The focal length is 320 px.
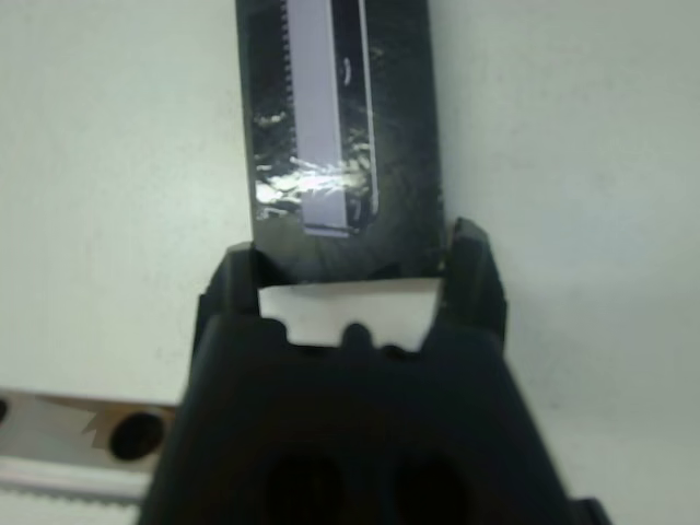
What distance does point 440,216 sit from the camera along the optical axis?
0.315 feet

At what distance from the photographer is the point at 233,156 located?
13.3 cm

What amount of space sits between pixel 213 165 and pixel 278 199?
0.050 meters

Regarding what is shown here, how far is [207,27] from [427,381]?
0.157m

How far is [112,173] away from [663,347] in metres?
0.230

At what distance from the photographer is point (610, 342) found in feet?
0.388

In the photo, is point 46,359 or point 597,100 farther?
point 46,359

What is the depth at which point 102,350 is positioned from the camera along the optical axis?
14.3cm

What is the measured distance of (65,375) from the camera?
14.4 centimetres

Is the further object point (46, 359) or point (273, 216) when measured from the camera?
point (46, 359)

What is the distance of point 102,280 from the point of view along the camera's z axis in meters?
0.142

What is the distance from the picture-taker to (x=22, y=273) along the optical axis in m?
0.147

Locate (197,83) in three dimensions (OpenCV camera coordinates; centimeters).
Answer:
(-5.6, -7.5, 13.4)

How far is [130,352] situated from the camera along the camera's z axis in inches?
5.56

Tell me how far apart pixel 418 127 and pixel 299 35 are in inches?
1.81

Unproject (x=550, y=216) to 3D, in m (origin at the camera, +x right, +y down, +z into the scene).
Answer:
(0.082, -0.018, 0.120)

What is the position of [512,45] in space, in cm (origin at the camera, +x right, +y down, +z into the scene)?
(6.8, -8.2, 11.9)

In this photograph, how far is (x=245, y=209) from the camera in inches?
5.28

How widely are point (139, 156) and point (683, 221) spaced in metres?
0.214

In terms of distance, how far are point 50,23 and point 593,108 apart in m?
0.233
